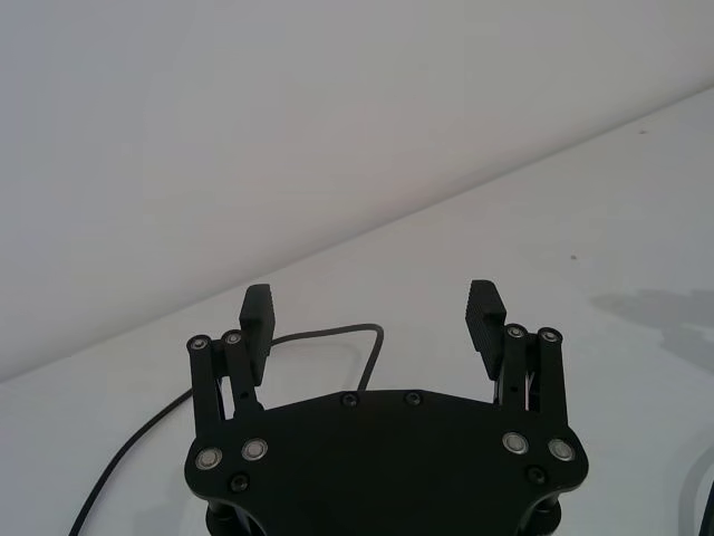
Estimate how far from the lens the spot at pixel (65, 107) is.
0.335 meters

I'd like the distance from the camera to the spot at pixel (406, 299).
0.412 meters

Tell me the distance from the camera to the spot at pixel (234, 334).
0.149 meters

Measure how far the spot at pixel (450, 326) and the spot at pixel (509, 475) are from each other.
0.282 meters

